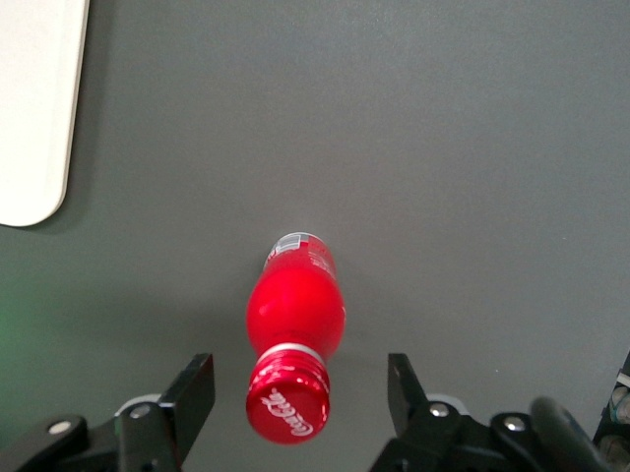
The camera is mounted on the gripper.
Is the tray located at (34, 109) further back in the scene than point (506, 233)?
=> No.
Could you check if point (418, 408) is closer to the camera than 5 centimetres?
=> No.
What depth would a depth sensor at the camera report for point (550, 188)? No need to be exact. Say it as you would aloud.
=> Thirty-one centimetres.
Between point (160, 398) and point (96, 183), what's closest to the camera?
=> Point (160, 398).
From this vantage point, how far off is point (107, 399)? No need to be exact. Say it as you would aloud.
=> Thirty-two centimetres.
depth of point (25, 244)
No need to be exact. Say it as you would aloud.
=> Twenty-nine centimetres.
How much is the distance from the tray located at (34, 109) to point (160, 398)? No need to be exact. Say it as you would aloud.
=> Twenty-six centimetres.
